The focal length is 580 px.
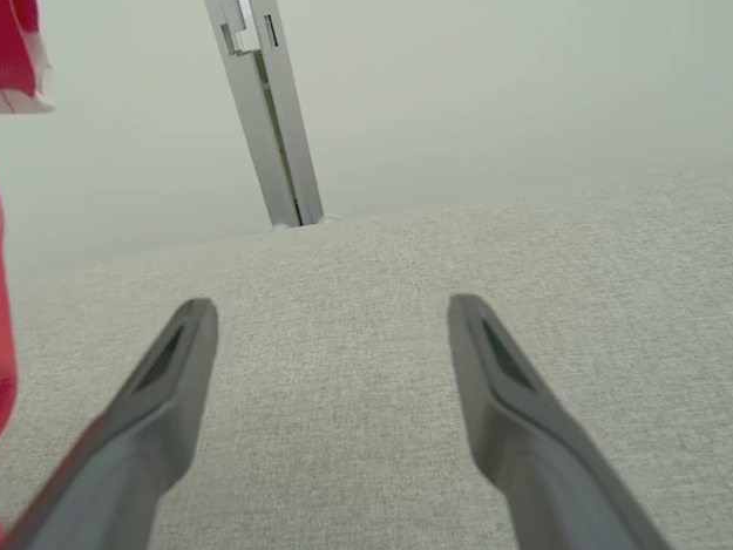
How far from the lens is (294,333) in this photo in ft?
1.07

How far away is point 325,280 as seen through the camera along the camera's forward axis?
14.73 inches

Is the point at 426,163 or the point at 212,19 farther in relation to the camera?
the point at 426,163

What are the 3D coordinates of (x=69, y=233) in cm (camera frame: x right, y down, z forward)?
(-43.3, -5.9, 80.5)

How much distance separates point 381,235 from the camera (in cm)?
43.0

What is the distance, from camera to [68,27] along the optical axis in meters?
0.66

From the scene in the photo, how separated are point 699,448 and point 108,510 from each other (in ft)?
0.77

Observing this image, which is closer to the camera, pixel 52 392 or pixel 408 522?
pixel 408 522

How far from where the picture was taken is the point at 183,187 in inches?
30.18

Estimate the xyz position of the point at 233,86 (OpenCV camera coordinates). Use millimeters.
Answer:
(-163, -232, 698)

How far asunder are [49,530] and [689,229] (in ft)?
1.27

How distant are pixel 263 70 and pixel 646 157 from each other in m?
0.48

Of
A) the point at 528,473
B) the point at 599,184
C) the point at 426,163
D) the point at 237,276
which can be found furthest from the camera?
the point at 426,163

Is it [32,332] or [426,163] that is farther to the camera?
[426,163]

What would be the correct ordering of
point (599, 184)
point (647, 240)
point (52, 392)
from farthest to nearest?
point (599, 184) > point (647, 240) > point (52, 392)

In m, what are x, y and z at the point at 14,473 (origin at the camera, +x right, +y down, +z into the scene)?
(-0.171, 0.097, 0.266)

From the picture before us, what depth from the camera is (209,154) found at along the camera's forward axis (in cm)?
74.3

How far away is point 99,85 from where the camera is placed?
2.281ft

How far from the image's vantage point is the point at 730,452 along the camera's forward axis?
230 mm

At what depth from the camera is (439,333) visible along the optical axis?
0.31m

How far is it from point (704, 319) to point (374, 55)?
0.50 metres

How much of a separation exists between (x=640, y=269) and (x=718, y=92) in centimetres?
48.2

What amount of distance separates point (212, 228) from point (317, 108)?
0.23m
